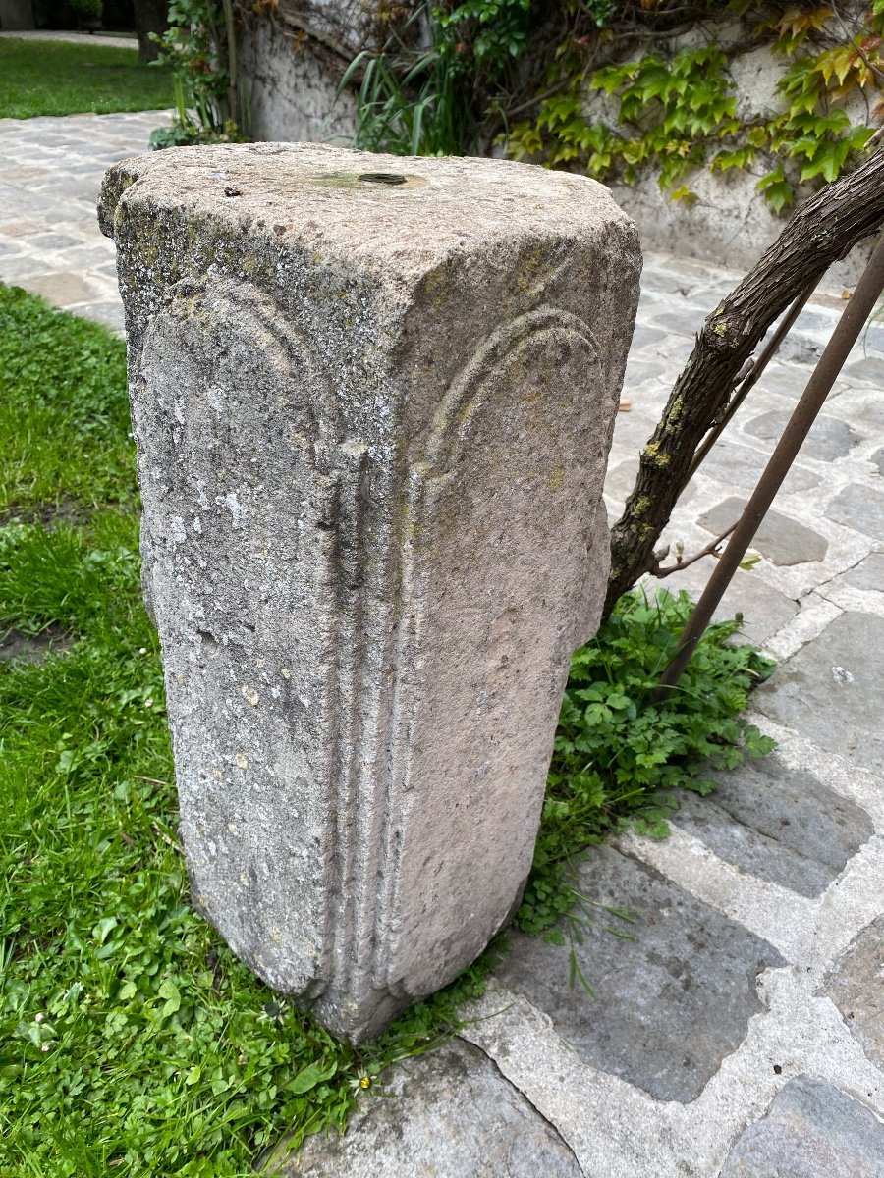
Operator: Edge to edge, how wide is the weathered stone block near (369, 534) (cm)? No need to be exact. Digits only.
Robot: 37
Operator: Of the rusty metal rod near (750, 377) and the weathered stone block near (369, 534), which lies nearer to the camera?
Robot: weathered stone block
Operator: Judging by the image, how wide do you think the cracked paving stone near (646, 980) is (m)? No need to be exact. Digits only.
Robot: 0.26
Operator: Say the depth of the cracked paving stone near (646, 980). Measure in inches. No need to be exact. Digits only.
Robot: 52
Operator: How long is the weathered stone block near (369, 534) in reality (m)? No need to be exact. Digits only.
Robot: 0.71
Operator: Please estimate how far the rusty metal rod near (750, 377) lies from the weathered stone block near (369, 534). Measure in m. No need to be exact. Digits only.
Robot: 0.68
